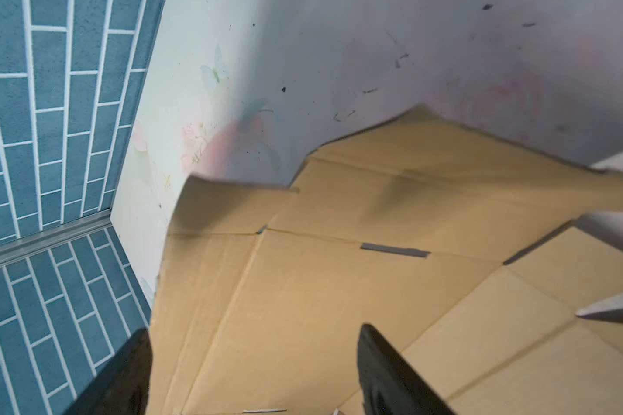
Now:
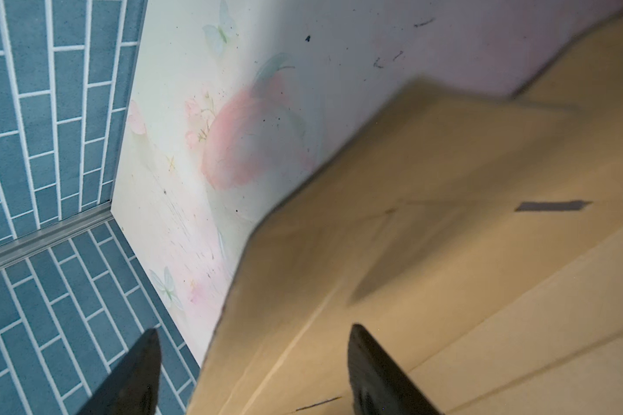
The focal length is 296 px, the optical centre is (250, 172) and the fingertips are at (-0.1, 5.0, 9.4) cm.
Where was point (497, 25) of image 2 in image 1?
[422, 100]
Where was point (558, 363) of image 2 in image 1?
[458, 394]
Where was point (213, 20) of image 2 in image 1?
[209, 62]
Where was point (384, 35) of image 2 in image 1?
[341, 95]
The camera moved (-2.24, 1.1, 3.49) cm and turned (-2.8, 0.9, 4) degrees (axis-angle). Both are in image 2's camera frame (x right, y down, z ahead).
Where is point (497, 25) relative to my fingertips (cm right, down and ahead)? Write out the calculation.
Same point in image 1: (422, 100)
Lens distortion: small
Without the rotation = (422, 100) rotated by (2.8, -0.9, -4) degrees = (412, 73)
Disparity in x = 412 - 497 = -85 px
Pixels from centre = 412 - 250 = 162 px
Depth = (focal length * move right - pixels from centre * move ahead) / disparity = (296 * (-2.24) - 162 * 3.49) / (-85) = (-663.04 - 565.38) / (-85) = -1228.42 / (-85) = 14.5 cm
Right of the camera: about 12.1 cm
Down from the camera: about -6.8 cm
Offset = (right, down, depth) - fingertips = (12.1, -6.8, 14.5) - (-0.1, 5.0, 9.4) = (12.2, -11.8, 5.1) cm
Between the fingers? no
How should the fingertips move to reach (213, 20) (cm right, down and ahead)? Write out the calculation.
Same point in image 1: (209, 62)
Lens distortion: small
Without the rotation = (209, 62) rotated by (2.8, -0.9, -4) degrees = (195, 48)
Disparity in y = 48 - 20 = 28 px
Pixels from centre = 48 - 172 = -124 px
Depth = (focal length * move down - pixels from centre * move ahead) / disparity = (296 * 1.1 - (-124) * 3.49) / 28 = (325.6 - (-432.76)) / 28 = 758.36 / 28 = 27.1 cm
Right of the camera: about -3.4 cm
Down from the camera: about -13.1 cm
Offset = (right, down, depth) - fingertips = (-3.4, -13.1, 27.1) - (-0.1, 5.0, 9.4) = (-3.3, -18.1, 17.7) cm
Between the fingers? no
